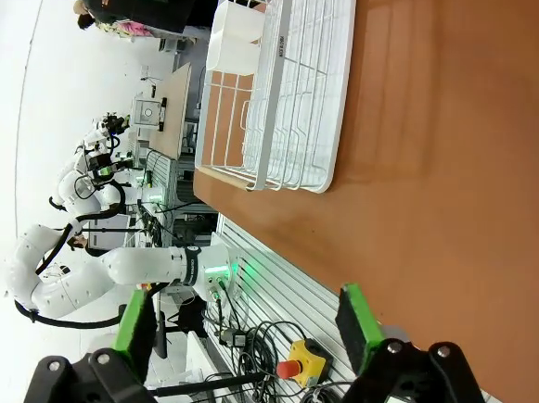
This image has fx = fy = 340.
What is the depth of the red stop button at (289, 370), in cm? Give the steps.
Physical span ≈ 4.9 cm
Edge pixels: (276, 370), (301, 370)
Span in the image = 301 - 276 = 25 px
Distance from the camera = focal length * physical span / span in the image = 340 * 4.9 / 25 = 66.6 cm
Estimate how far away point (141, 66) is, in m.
4.79
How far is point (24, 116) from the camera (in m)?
4.12
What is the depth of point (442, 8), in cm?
33.1
